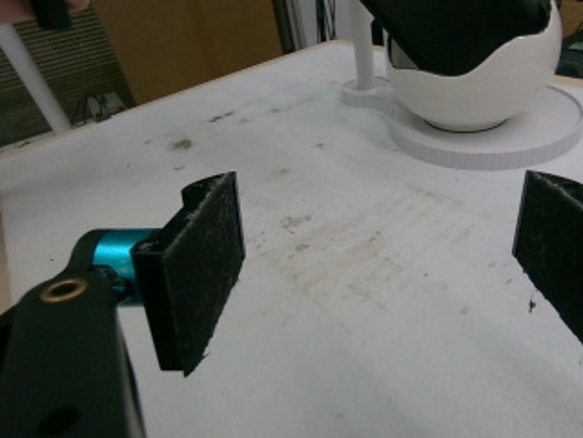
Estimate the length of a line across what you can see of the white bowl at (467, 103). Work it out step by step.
True size: about 12.0 cm
Edges: (398, 97), (558, 55)
Size in pixels = sqrt((558 - 398)^2 + (97 - 55)^2) = 165 px
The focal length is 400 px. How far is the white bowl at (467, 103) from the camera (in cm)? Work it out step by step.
Depth = focal length * true size / size in pixels = 400 * 12.0 / 165 = 29.1 cm
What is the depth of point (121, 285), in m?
0.078
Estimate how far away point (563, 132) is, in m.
0.308
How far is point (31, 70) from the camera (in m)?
1.826
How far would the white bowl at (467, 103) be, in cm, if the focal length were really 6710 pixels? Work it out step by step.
Depth = focal length * true size / size in pixels = 6710 * 12.0 / 165 = 488.0 cm
